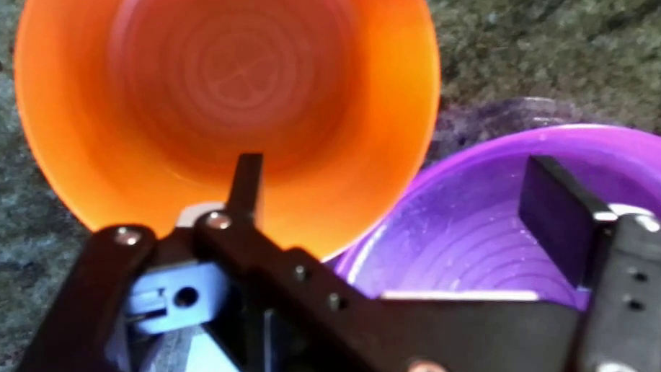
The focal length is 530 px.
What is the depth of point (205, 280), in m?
0.11
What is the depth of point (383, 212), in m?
0.16
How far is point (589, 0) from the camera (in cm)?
19.5
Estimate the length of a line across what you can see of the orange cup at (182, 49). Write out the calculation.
Actual span: about 11.6 cm
Endpoints: (18, 29), (438, 81)
Apparent span = sqrt((438 - 18)^2 + (81 - 29)^2) = 423 px
